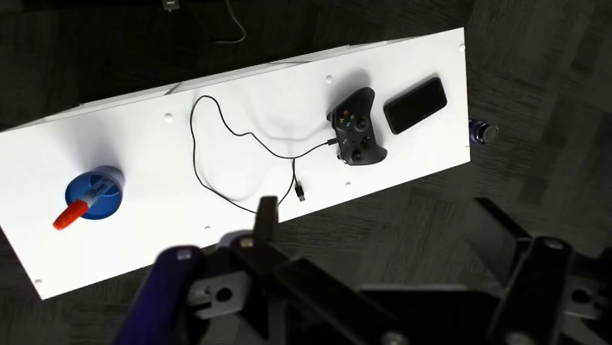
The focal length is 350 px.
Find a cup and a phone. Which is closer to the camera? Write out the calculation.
Cup: at (106, 206), depth: about 55.5 cm
Phone: at (415, 105), depth: about 73.6 cm
Depths: 55.5 < 73.6
Answer: cup
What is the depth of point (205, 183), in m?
0.659
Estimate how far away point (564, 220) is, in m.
1.954
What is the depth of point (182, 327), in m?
0.082
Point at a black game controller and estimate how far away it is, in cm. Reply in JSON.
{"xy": [360, 126], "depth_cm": 66.4}
